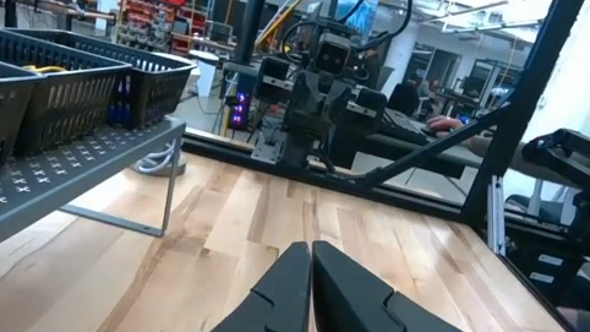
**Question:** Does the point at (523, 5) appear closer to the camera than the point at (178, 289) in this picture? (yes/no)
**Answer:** No

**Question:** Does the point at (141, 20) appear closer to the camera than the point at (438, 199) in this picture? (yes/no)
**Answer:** No

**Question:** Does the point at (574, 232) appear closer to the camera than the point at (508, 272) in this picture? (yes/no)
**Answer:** No

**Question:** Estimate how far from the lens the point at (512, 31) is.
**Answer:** Approx. 114.6 inches

